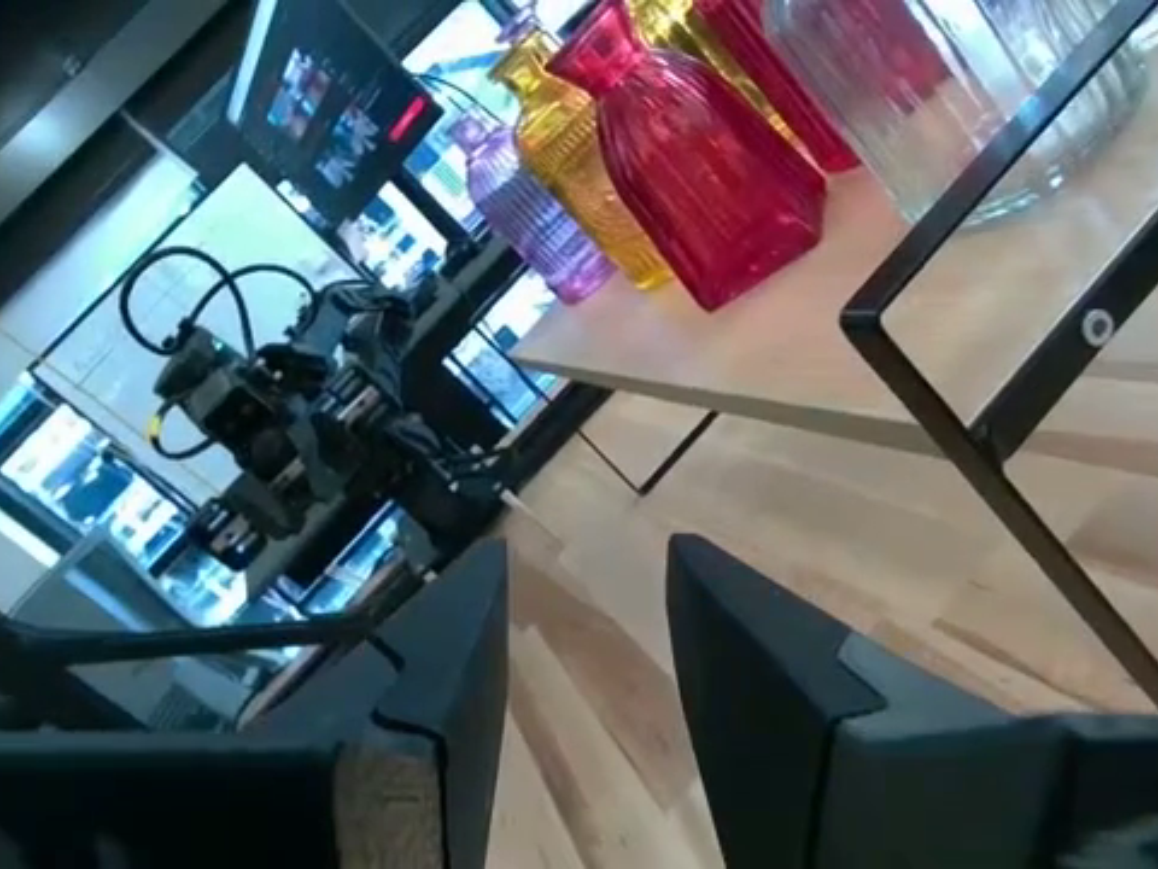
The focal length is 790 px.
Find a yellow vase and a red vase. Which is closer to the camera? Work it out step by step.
Yellow vase: at (556, 129), depth ≈ 36.5 cm
Red vase: at (722, 191), depth ≈ 27.5 cm
Depths: 27.5 < 36.5
Closer: red vase
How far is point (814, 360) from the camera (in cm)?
21.8
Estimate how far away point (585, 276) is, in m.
0.482
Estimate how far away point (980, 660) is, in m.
0.284
